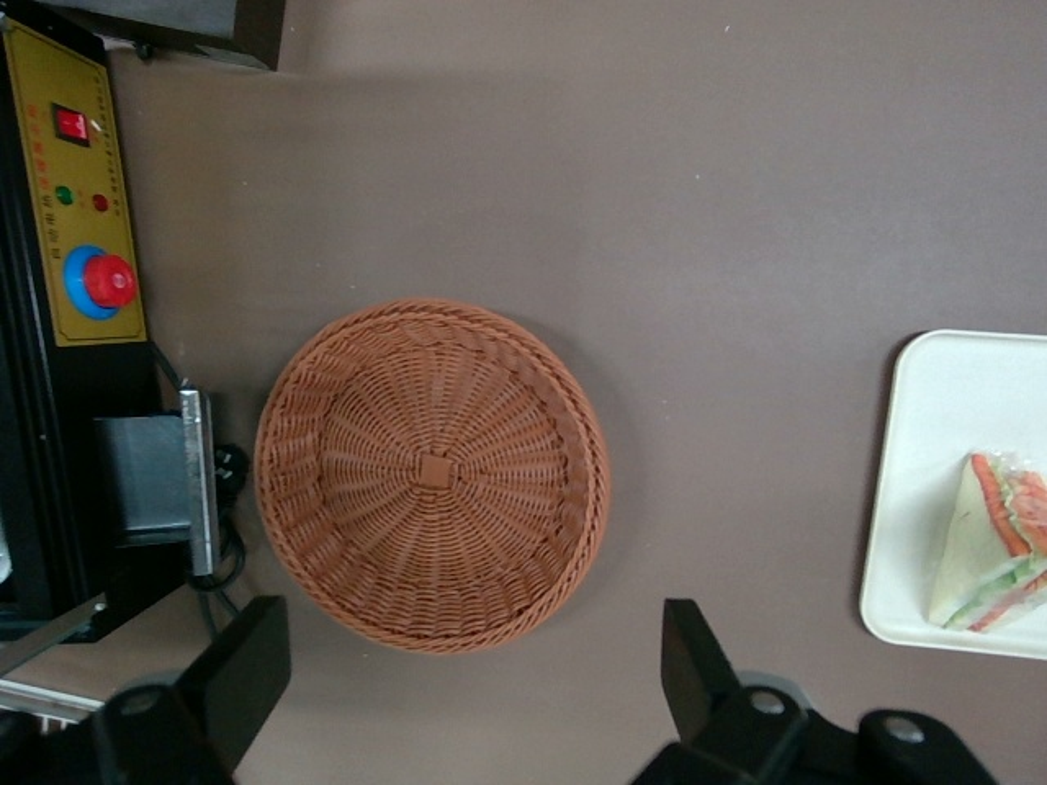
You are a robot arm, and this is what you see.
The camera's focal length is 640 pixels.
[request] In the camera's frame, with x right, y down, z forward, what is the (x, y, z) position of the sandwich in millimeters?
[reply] (357, 138, 487)
